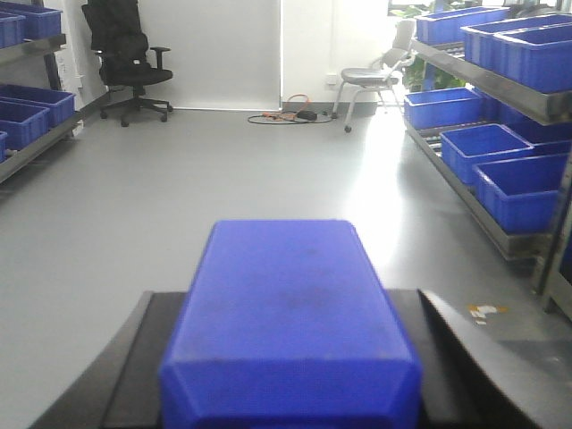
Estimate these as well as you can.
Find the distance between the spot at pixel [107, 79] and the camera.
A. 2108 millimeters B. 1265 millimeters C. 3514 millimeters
C

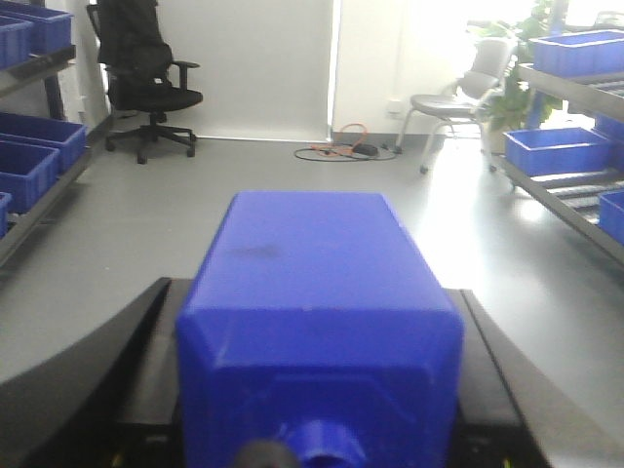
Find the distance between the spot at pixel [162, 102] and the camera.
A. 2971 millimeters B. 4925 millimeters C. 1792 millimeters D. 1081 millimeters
A

